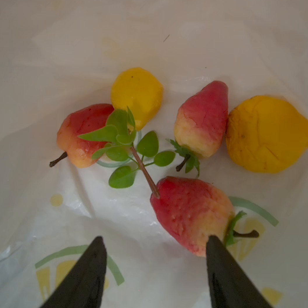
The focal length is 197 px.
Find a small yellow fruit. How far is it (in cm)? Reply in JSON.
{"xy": [137, 94], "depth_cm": 20.7}
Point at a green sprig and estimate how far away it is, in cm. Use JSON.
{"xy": [127, 146], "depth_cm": 19.5}
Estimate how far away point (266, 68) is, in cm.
22.4
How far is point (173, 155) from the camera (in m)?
0.210
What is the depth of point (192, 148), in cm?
18.5
